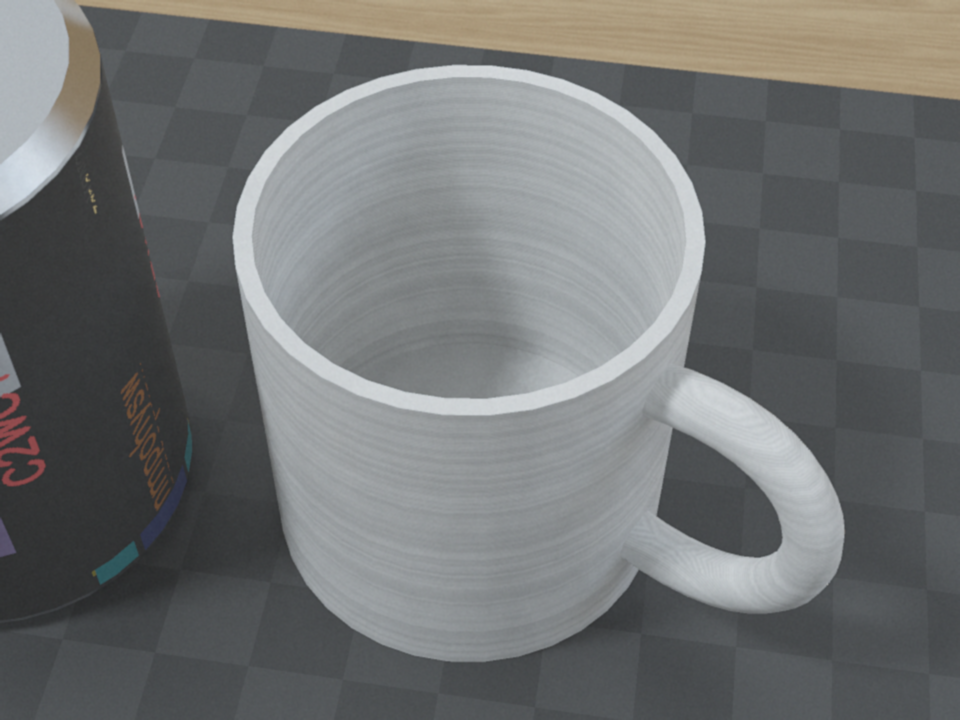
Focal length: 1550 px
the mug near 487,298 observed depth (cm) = 33
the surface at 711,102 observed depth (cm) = 39
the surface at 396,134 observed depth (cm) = 28
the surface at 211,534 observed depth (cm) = 31
